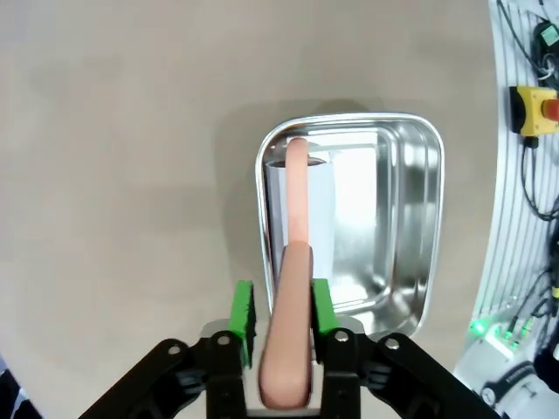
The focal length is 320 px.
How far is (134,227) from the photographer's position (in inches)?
9.28

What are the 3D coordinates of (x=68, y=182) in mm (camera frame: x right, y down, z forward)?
(-169, -25, 216)

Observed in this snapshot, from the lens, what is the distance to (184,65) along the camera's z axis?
8.06 inches

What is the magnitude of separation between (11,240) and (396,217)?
0.352 meters

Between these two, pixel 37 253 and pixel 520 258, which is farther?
pixel 520 258

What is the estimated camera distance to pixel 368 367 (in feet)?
0.315

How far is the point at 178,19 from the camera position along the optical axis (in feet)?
0.634

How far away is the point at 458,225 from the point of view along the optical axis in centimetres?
27.8

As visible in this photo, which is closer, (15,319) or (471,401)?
(471,401)

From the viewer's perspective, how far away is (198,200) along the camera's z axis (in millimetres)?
237

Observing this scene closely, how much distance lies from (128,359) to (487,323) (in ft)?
2.101

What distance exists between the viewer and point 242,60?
210mm

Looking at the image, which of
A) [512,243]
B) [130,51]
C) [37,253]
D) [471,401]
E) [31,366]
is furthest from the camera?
[512,243]

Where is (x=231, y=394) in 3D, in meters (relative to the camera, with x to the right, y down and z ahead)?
(-0.013, 0.050, 0.077)

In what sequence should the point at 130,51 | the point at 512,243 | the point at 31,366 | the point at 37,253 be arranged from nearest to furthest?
the point at 130,51, the point at 37,253, the point at 31,366, the point at 512,243

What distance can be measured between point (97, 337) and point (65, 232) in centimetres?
11.2

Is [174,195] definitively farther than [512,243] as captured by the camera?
No

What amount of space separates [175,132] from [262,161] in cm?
8.3

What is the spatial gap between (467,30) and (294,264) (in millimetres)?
263

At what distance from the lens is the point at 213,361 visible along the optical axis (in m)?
0.091

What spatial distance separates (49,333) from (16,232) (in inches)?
4.45

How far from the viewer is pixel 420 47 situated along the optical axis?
0.724ft

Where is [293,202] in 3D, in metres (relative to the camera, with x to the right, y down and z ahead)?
(0.008, -0.006, 0.172)
